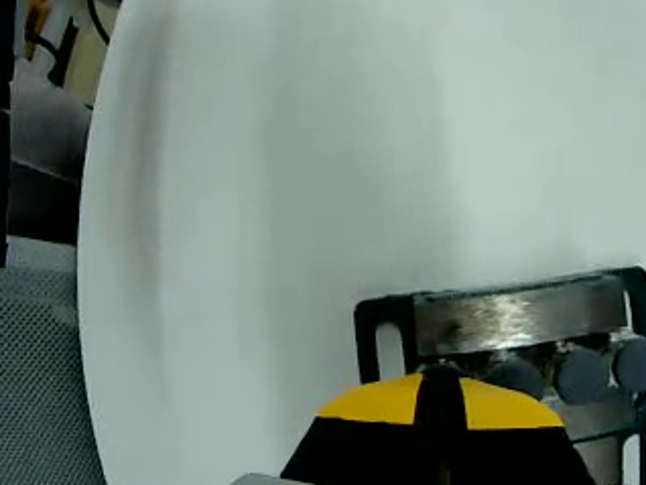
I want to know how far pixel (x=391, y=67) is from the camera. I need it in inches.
Roughly 8.2in from the viewpoint.
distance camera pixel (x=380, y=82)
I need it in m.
Somewhere near 0.210m.
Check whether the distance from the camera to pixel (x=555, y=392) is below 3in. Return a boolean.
False
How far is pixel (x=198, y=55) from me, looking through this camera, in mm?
About 245mm from the camera.
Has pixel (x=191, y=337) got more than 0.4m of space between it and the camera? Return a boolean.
False
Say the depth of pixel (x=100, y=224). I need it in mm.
Roughly 249mm from the viewpoint.
